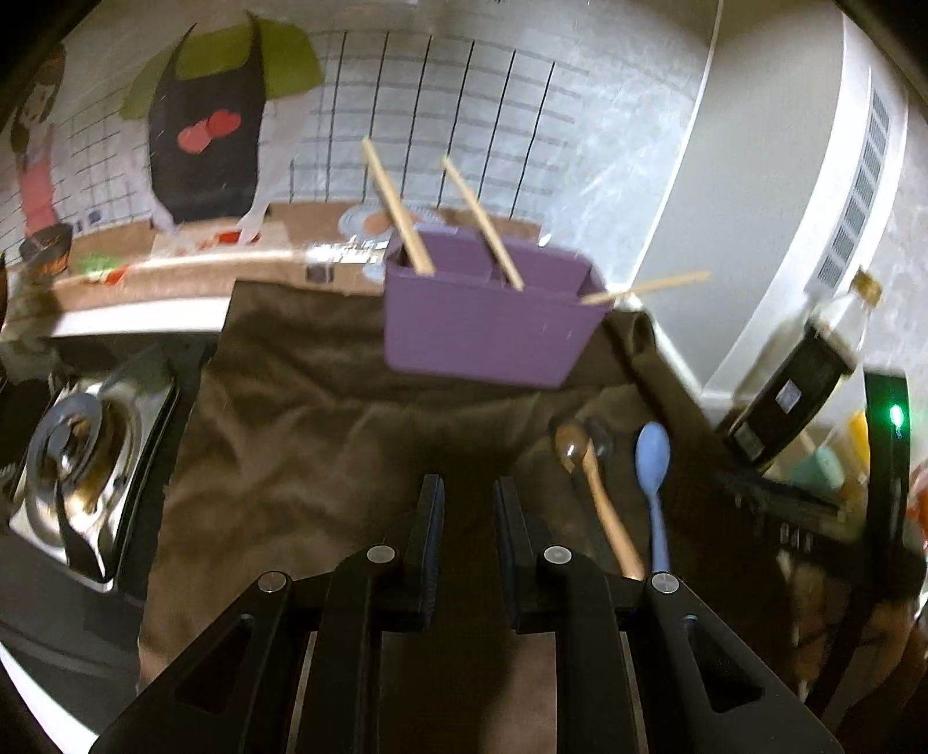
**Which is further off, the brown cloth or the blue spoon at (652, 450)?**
blue spoon

